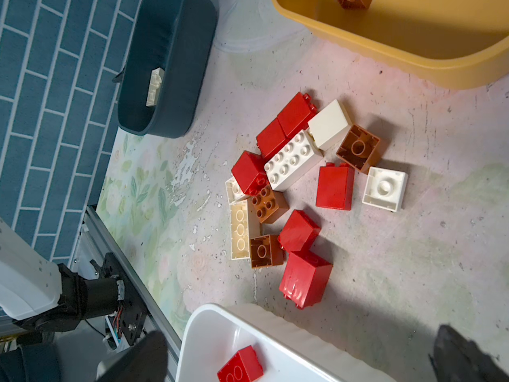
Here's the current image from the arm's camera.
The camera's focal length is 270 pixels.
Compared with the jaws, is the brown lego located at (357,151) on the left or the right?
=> right
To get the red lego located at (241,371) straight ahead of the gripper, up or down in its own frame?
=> down
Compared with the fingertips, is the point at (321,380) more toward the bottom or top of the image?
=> bottom
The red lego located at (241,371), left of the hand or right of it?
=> left
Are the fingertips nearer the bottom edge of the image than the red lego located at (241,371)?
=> no
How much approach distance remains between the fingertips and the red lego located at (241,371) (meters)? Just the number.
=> 0.116
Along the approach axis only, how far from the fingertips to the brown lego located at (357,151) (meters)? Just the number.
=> 0.180
